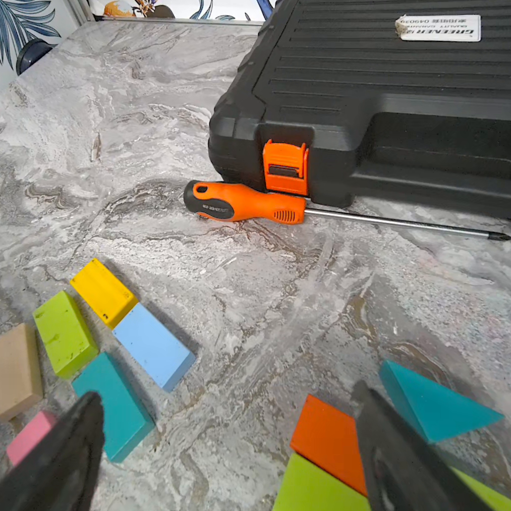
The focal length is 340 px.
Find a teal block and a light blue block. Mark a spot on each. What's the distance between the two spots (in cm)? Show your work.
Teal block: pixel (127, 427), depth ≈ 21.5 cm
Light blue block: pixel (154, 346), depth ≈ 24.3 cm
Gap in the image plane ≈ 3.9 cm
Depth gap = 24.3 - 21.5 = 2.8 cm
Straight-line distance = √(gap in the image plane² + depth gap²) = √(3.9² + 2.8²) = 4.8 cm
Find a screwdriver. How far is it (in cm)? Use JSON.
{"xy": [224, 202], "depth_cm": 29.2}
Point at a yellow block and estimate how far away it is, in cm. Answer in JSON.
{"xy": [103, 292], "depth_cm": 28.0}
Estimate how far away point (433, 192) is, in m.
0.24
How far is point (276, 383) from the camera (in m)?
0.23
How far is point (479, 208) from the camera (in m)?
0.24
